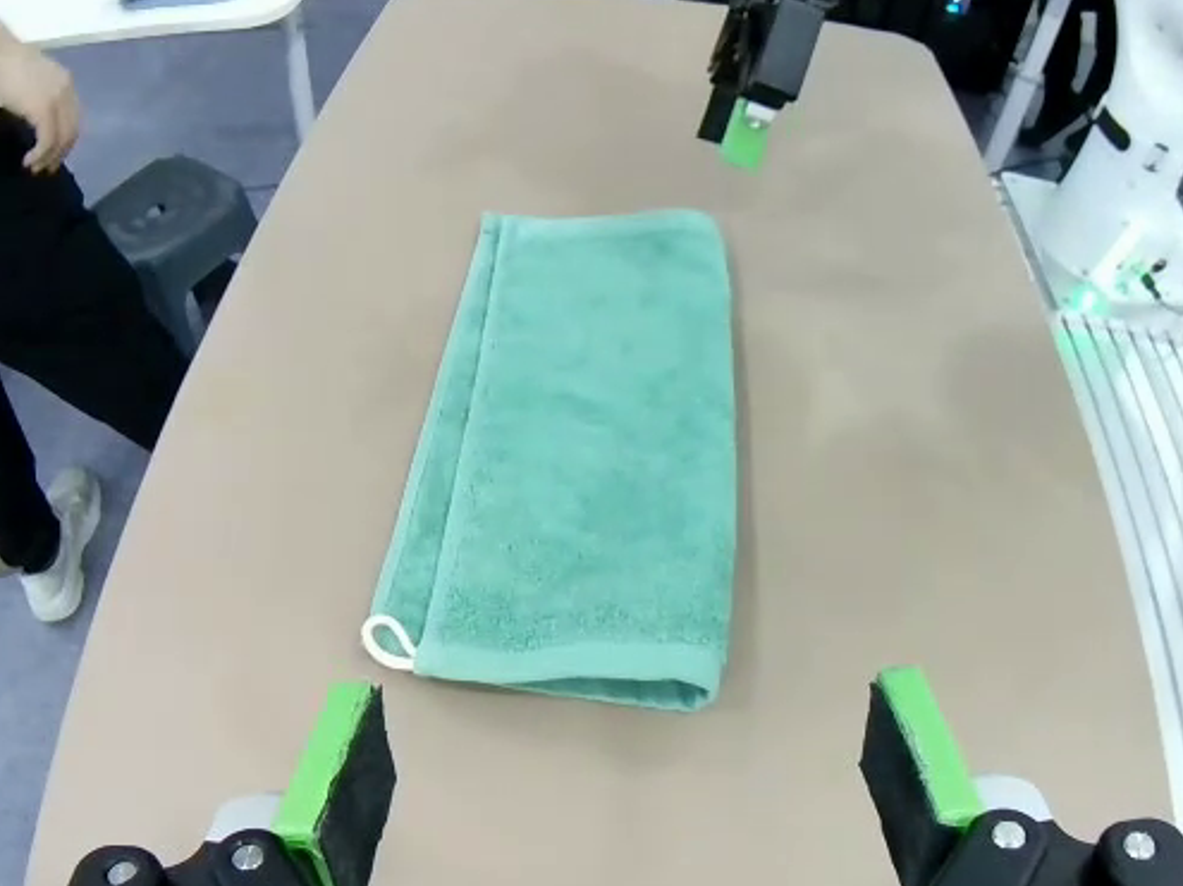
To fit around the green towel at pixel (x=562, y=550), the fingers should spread 7.0 inches.
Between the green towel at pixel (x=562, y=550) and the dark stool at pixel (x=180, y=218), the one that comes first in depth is the green towel.
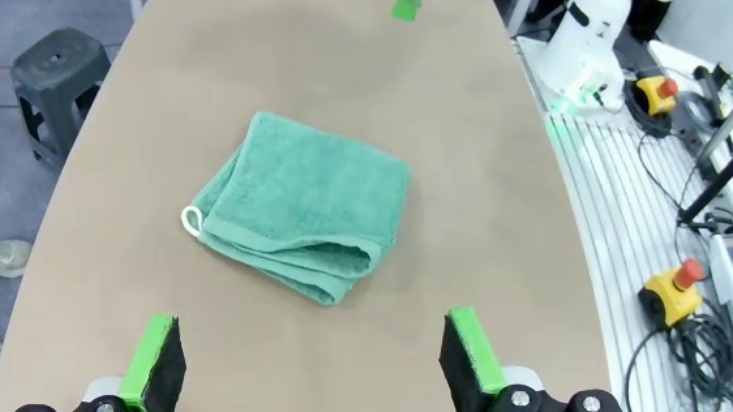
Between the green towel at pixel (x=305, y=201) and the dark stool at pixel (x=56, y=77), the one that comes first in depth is the green towel.
